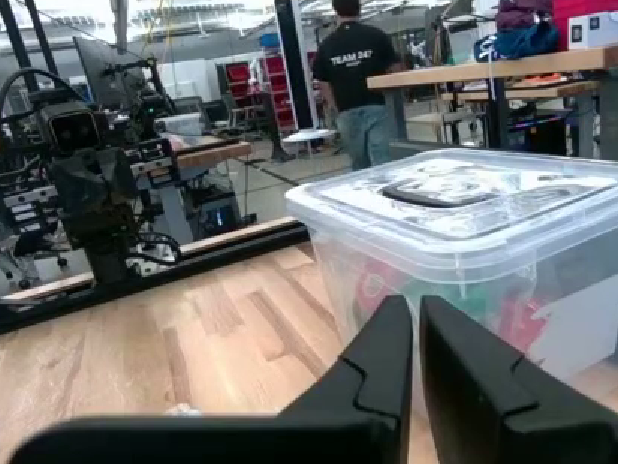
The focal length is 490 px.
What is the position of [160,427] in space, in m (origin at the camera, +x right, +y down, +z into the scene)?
(-0.011, 0.014, 0.036)

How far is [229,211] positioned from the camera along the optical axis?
283.9 cm

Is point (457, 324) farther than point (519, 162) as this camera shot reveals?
No

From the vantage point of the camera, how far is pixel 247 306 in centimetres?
58.5

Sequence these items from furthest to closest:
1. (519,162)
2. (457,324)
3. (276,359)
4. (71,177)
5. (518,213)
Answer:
(71,177)
(276,359)
(519,162)
(518,213)
(457,324)

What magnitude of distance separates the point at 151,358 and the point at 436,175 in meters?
0.340

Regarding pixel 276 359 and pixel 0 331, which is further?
pixel 0 331

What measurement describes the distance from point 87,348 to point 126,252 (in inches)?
7.08

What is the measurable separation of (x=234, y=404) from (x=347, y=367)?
0.358 meters

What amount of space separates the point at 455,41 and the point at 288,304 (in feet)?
4.250

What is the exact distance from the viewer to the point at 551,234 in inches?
9.54

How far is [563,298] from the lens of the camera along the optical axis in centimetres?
28.0

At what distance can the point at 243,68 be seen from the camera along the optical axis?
476.1cm

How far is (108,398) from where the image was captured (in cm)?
45.4

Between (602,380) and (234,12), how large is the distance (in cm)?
487.9

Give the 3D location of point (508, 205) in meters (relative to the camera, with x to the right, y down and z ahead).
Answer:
(0.121, -0.016, 0.281)

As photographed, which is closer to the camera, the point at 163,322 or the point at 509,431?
the point at 509,431

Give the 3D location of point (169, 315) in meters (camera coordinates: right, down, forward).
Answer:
(-0.167, 0.101, 0.610)

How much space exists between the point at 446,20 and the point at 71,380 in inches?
56.30

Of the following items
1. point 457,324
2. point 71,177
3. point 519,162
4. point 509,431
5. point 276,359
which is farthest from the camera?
point 71,177

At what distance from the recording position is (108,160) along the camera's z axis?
549 mm

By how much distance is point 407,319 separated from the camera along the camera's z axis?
0.090 m

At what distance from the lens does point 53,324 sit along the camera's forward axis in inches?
25.83
